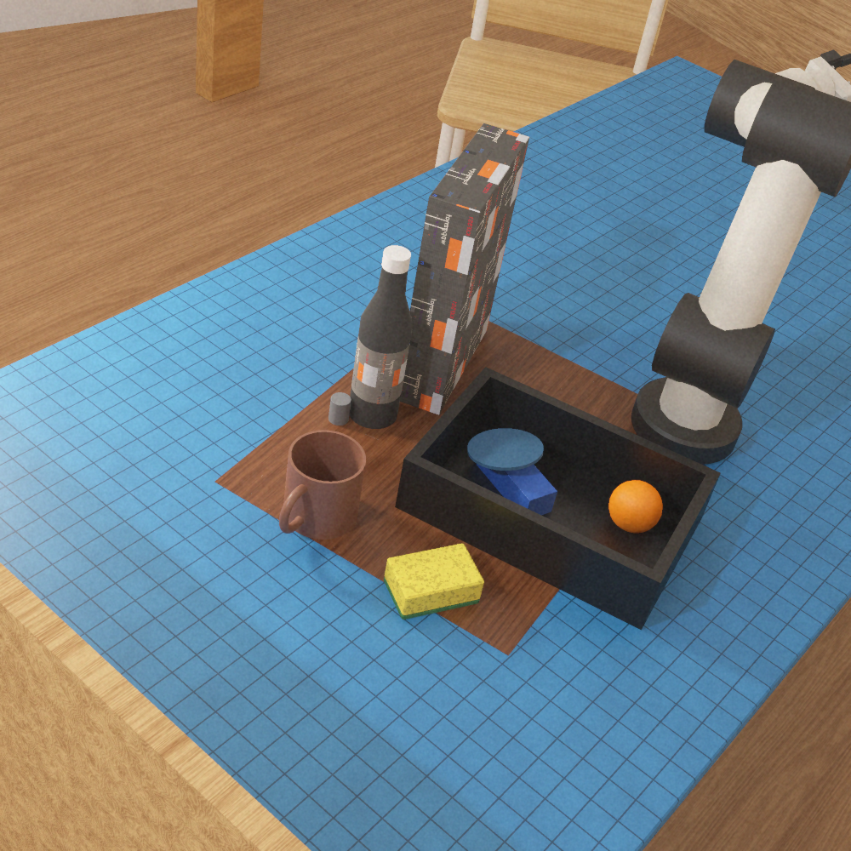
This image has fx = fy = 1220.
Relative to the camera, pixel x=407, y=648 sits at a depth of 4.0 ft.
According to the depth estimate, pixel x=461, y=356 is 4.9 ft from the camera.
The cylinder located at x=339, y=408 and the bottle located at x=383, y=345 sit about 0.3 ft from each other.
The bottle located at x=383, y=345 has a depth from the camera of 4.5 ft.
